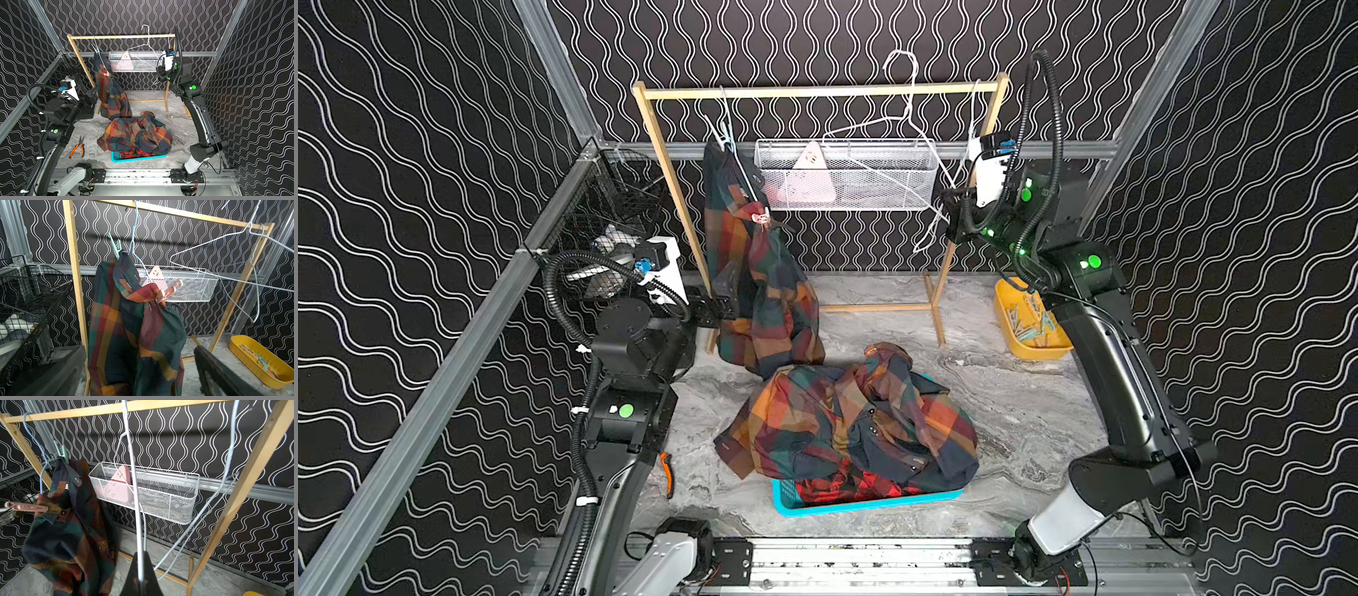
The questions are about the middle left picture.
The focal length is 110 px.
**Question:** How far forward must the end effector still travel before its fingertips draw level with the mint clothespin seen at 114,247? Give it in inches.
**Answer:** The mint clothespin seen at 114,247 is 10.8 in ahead.

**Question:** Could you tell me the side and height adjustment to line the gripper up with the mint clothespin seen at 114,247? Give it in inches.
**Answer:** Approximately 2.9 in left and 1.6 in up.

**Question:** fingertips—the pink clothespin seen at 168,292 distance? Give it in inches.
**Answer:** Roughly 5.5 in.

